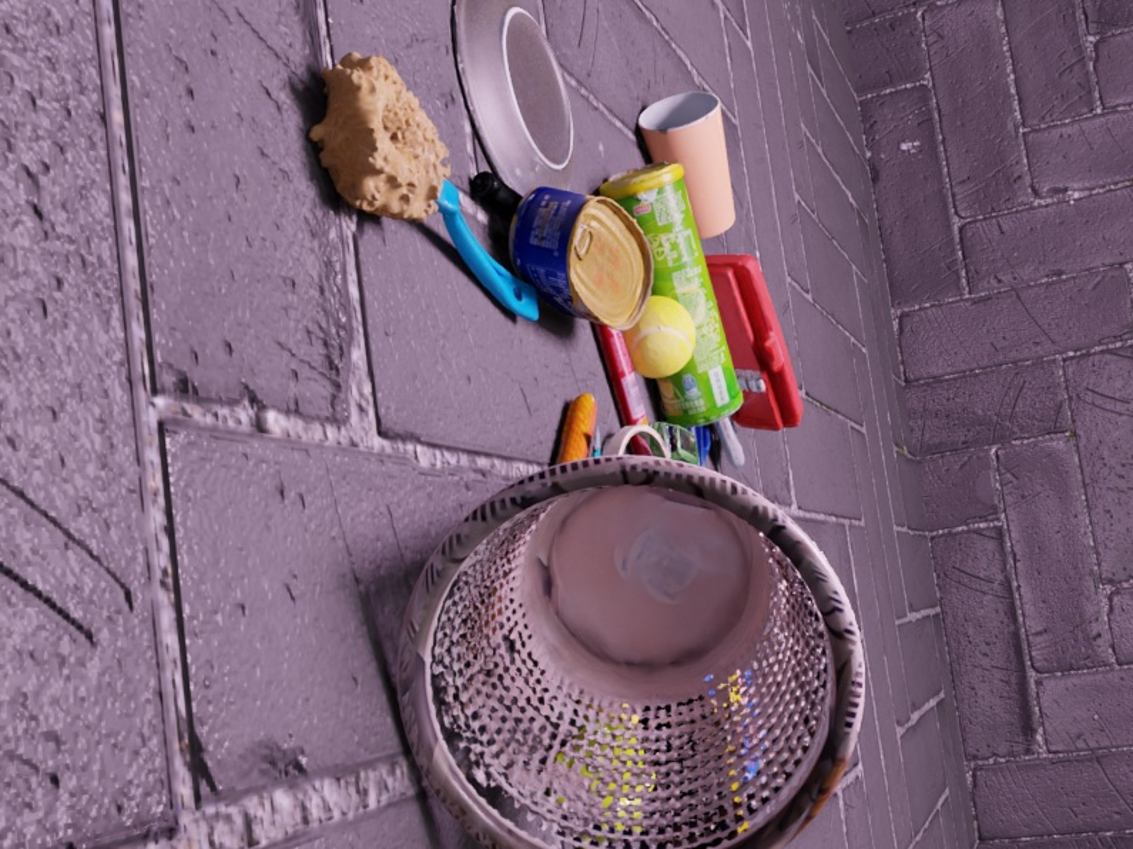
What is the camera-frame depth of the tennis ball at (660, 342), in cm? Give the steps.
Edges: (657, 295), (657, 379)
Real span across the view ≈ 6.8 cm
Apparent span = 379 − 295 = 84 px
Focal length ≈ 1310 px
Depth = focal length × real span / apparent span = 1310 × 6.8 / 84 = 106.0 cm
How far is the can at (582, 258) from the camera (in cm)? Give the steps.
Edges: (583, 194), (583, 319)
Real span across the view ≈ 8.7 cm
Apparent span = 319 − 194 = 125 px
Depth = focal length × real span / apparent span = 1310 × 8.7 / 125 = 91.2 cm
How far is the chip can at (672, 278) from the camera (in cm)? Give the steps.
Edges: (635, 169), (713, 423)
Real span across the view ≈ 22.5 cm
Apparent span = √((713 − 635)² + (423 − 169)²) = 266 px
Depth = focal length × real span / apparent span = 1310 × 22.5 / 266 = 110.8 cm
